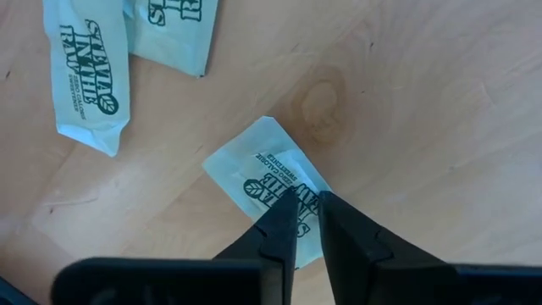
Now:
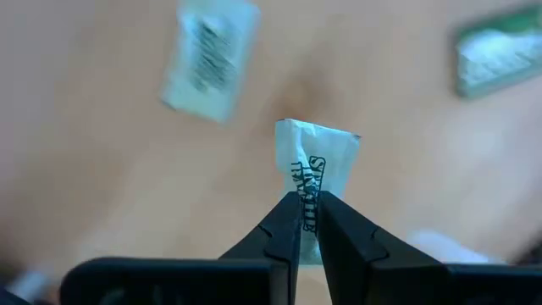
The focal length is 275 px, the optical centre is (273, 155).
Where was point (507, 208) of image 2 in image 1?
out of view
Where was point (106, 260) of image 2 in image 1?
on the gripper
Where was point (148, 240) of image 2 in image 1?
[101, 242]
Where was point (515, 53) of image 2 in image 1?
out of view
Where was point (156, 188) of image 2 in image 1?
[114, 185]
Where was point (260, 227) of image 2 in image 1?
on the gripper
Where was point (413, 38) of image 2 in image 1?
out of view
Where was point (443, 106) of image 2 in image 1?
out of view
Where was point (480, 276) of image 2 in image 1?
on the gripper
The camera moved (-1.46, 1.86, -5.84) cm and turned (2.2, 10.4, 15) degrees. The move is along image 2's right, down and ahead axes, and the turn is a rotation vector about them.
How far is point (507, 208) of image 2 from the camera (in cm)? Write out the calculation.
Same point in image 1: out of view, so can't triangulate
Depth by eye ~ 20.2 cm
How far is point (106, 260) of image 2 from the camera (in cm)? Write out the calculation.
Same point in image 1: it moves with the camera, so can't triangulate
Depth by eye ~ 3.6 cm
